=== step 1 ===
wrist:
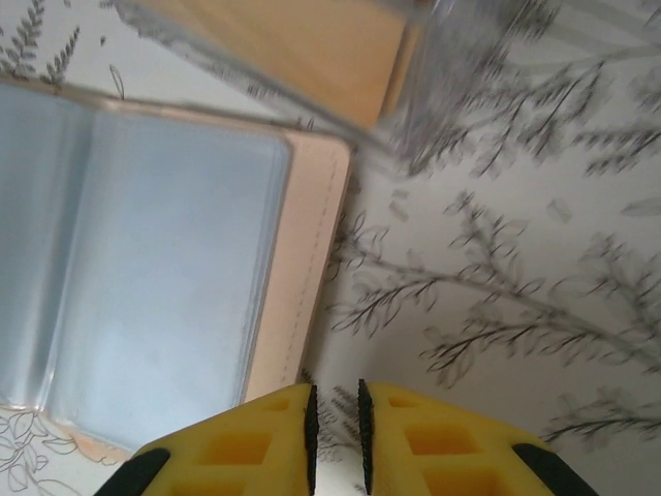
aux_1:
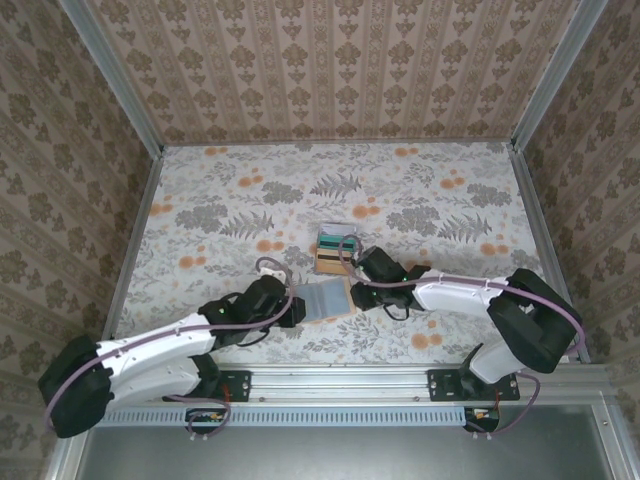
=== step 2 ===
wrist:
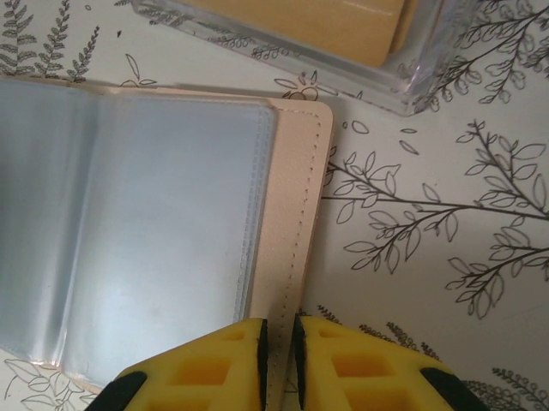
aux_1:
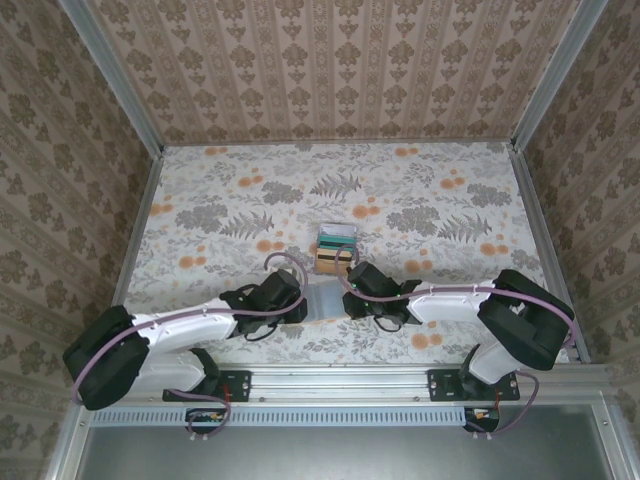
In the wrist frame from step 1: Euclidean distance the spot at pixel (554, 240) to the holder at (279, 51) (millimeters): 78
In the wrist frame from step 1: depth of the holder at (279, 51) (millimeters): 95
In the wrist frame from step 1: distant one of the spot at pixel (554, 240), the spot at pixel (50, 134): spot at pixel (50, 134)
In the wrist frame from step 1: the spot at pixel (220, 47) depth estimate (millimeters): 106
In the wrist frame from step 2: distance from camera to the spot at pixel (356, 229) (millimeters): 91
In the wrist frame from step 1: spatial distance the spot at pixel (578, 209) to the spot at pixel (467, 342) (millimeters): 41
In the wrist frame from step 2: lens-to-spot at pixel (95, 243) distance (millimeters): 114
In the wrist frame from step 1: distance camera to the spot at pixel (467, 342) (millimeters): 99
